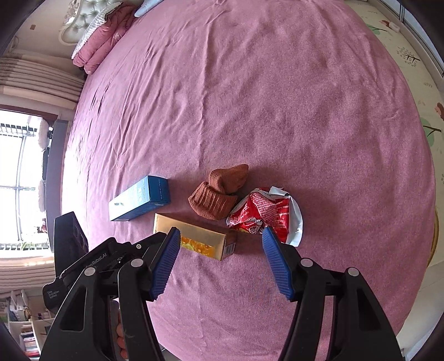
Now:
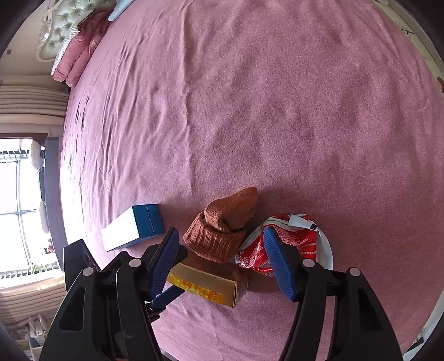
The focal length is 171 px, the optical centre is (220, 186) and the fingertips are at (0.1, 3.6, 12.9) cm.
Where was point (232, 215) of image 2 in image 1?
[228, 179]
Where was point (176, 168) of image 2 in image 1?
[188, 151]
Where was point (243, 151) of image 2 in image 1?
[241, 141]
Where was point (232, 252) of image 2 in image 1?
[225, 212]
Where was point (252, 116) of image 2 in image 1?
[250, 117]
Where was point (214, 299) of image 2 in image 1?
[205, 252]
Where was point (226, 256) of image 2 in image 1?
[220, 215]
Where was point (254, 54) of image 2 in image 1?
[259, 72]
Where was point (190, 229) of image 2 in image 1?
[195, 192]
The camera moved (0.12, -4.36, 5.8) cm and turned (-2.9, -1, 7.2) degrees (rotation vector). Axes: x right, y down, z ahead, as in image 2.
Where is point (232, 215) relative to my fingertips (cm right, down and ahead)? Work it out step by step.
Match in image 1: (228, 179)
Lens distortion: small
Corrected for the turn = (228, 179) rotated by (2.9, 1, -7.2) degrees = (230, 169)
Shift in y = 169 - 215 = -46 px
Pixels from centre = 169 - 186 = -17 px
Depth = (focal length × move down - pixels from centre × move ahead) / shift = (171 × (-4.36) - (-17) × 5.8) / (-46) = (-745.56 - (-98.6)) / (-46) = -646.96 / (-46) = 14.1 cm
Right of the camera = (x - centre x) × depth / focal length = (232 - 220) × 14.1 / 171 = 1.0 cm
Down from the camera = (y - centre y) × depth / focal length = (215 - 186) × 14.1 / 171 = 2.4 cm
Offset = (right, down, depth) - fingertips = (1.0, 2.4, 14.1) - (0.1, 3.6, 12.9) = (0.9, -1.2, 1.2) cm
Would the fingertips close on that exact spot? maybe
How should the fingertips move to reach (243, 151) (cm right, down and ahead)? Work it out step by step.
Match in image 1: (241, 141)
Lens distortion: too large to triangulate
Depth ≈ 17.2 cm
Right of the camera = (x - centre x) × depth / focal length = (243 - 220) × 17.2 / 171 = 2.3 cm
Down from the camera = (y - centre y) × depth / focal length = (151 - 186) × 17.2 / 171 = -3.5 cm
Offset = (right, down, depth) - fingertips = (2.3, -3.5, 17.2) - (0.1, 3.6, 12.9) = (2.2, -7.1, 4.3) cm
Would the fingertips close on that exact spot? no
